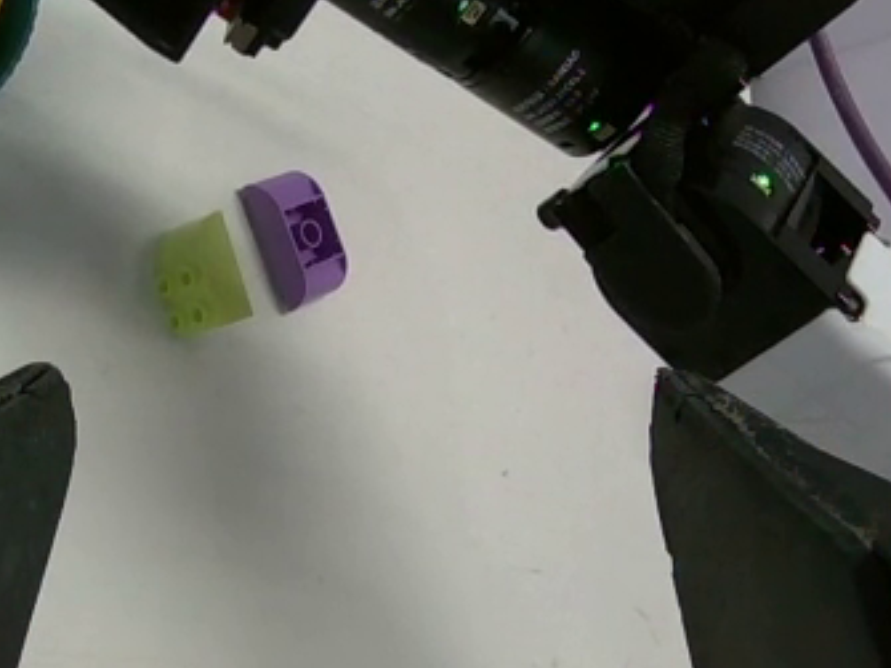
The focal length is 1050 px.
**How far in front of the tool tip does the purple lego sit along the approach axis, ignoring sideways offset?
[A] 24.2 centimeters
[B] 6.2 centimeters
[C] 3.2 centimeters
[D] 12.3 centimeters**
A

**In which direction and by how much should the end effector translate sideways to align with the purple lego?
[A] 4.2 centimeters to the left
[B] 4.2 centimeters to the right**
A

